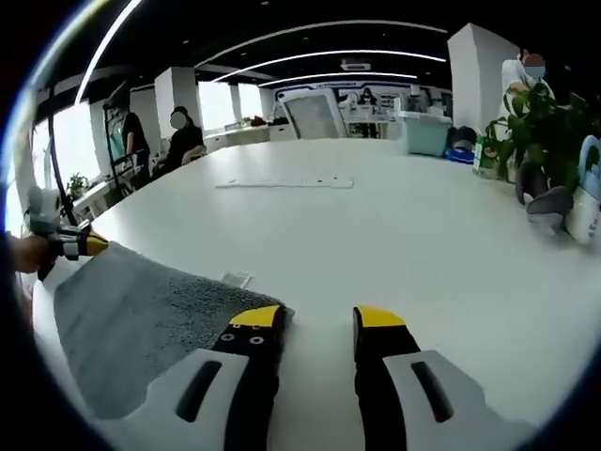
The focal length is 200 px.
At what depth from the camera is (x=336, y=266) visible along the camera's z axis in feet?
0.566

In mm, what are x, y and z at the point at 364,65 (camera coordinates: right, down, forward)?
(1570, -4562, 4448)

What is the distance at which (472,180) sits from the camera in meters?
0.341

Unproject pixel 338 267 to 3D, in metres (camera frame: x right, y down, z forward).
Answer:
(0.023, 0.043, 0.170)

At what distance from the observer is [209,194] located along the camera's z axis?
1.172ft

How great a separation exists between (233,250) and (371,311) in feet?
0.512

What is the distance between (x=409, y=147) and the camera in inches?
21.41

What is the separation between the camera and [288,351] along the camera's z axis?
0.345ft

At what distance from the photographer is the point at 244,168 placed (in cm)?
50.2

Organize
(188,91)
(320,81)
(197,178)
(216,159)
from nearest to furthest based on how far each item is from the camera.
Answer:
(197,178)
(216,159)
(188,91)
(320,81)

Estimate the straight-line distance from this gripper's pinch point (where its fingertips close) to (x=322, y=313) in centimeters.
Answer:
1.4

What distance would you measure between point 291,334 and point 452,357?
0.368 ft

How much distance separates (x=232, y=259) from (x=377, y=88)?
6.452 meters

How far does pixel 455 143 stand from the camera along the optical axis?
1.555 feet

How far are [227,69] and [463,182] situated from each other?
19.686 ft

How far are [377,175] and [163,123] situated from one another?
465.1 cm

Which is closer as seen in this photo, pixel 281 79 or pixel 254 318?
pixel 254 318

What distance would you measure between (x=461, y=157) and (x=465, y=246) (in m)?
0.475

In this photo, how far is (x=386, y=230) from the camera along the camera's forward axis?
8.37 inches

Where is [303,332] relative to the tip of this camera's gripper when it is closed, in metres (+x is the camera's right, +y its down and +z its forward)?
(-0.017, 0.021, -0.010)

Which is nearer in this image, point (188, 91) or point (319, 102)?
point (319, 102)

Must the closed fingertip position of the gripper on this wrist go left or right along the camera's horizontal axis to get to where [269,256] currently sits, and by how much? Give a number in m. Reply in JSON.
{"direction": "left", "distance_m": 0.052}

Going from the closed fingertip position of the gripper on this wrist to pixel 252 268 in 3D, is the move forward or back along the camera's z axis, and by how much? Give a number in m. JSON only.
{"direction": "forward", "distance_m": 0.049}

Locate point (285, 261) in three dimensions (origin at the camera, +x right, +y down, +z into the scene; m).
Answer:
(-0.024, 0.040, 0.183)

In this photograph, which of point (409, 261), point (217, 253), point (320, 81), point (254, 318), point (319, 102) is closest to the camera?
point (254, 318)

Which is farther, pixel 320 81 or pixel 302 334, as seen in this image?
pixel 320 81

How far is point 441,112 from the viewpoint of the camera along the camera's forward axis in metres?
2.222
